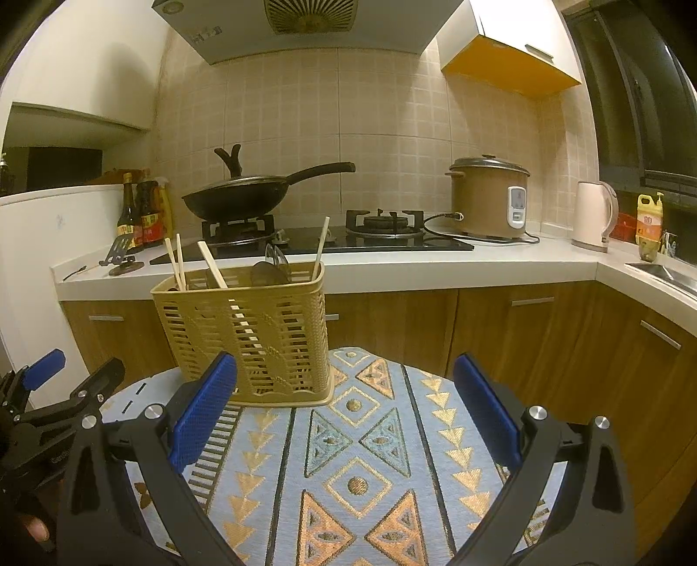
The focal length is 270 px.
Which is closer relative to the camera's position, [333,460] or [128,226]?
[333,460]

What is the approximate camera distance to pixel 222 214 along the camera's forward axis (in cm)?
61.9

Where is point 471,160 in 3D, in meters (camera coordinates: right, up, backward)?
(0.369, 0.367, -0.680)

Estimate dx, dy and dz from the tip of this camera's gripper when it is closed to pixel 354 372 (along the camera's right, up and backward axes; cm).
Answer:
(0.8, -7.7, -20.3)

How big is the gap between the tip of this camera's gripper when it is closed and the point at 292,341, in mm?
132

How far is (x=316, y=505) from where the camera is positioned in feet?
0.52

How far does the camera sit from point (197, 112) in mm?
807

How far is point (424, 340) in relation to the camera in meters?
0.51

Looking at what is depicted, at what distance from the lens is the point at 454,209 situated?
792mm

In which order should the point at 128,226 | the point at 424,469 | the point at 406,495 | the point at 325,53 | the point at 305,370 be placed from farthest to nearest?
the point at 325,53, the point at 128,226, the point at 305,370, the point at 424,469, the point at 406,495

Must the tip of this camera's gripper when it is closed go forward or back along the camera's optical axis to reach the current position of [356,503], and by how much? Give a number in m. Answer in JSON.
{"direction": "forward", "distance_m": 0.032}

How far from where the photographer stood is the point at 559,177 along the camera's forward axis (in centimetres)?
85.4

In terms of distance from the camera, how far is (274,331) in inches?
9.53

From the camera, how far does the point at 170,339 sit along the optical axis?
252 mm

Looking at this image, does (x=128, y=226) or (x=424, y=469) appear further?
(x=128, y=226)

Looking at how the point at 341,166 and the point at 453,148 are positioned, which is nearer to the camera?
the point at 341,166

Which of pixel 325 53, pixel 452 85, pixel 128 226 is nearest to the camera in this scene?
pixel 128 226

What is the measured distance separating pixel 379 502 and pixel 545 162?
140.8cm

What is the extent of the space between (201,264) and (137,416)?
31.4cm

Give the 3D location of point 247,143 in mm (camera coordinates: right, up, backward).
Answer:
(-381, 534, -877)

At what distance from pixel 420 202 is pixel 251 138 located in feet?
2.32

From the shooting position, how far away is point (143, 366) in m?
0.48

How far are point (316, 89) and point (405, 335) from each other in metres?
0.93

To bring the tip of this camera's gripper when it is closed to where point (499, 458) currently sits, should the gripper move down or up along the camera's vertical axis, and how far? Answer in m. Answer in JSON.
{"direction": "down", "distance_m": 0.018}

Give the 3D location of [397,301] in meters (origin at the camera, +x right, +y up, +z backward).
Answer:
(0.090, -0.033, -0.475)

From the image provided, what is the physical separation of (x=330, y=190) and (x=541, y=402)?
41.72 inches

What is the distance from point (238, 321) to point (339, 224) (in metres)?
0.81
